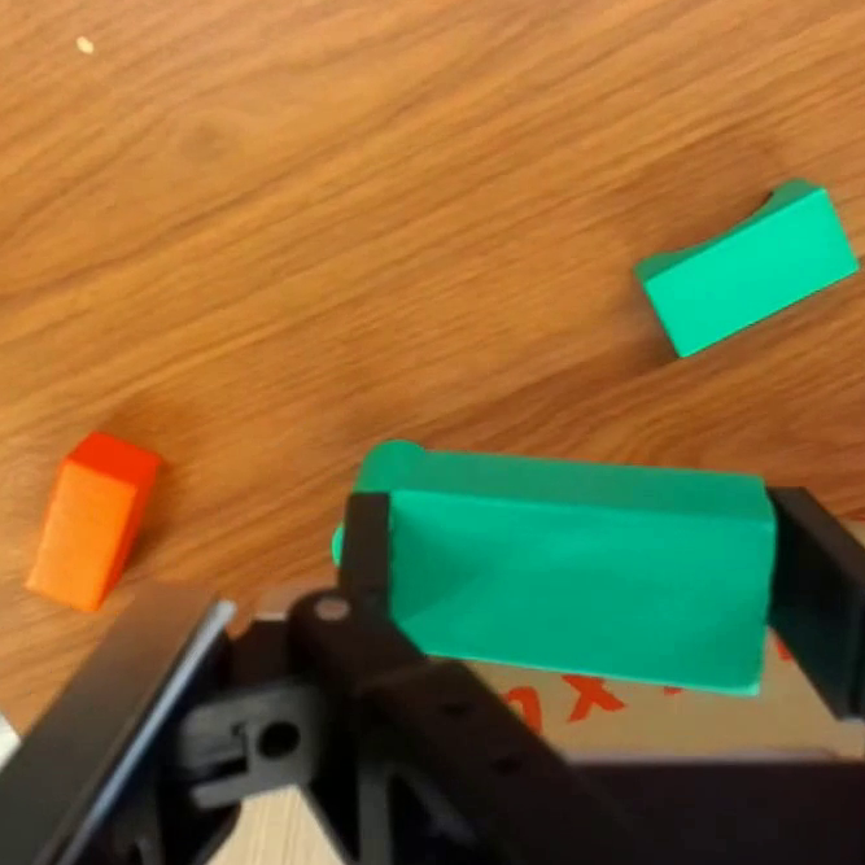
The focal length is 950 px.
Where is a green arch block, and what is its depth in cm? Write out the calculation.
Pixel: (752, 272)
Opposite edges: (655, 313), (838, 219)
Size in pixels = sqrt((838 - 655)^2 + (313 - 219)^2) = 206 px
Actual size ≈ 6.5 cm
Distance = focal length * actual size / size in pixels = 950 * 6.5 / 206 = 30.0 cm
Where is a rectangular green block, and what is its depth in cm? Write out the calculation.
Pixel: (582, 592)
Opposite edges: (550, 670), (571, 463)
Size in pixels = sqrt((571 - 550)^2 + (670 - 463)^2) = 208 px
Actual size ≈ 3.8 cm
Distance = focal length * actual size / size in pixels = 950 * 3.8 / 208 = 17.4 cm
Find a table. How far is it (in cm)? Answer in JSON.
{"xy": [245, 241], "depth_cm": 35.5}
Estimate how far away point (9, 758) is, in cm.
9.2
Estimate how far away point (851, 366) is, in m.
0.36
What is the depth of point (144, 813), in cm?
9.2
